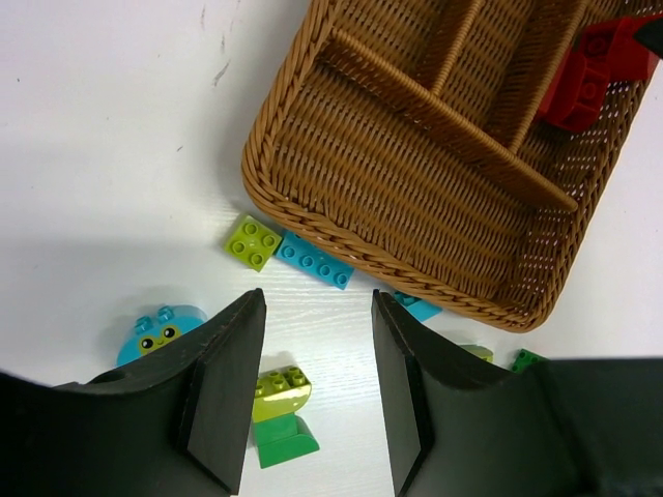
depth at pixel column 190, row 31 = 28 centimeters
direct distance pixel column 190, row 31–pixel column 202, row 29 = 1 centimeter
sensor-to-pixel column 626, row 68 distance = 36 centimeters
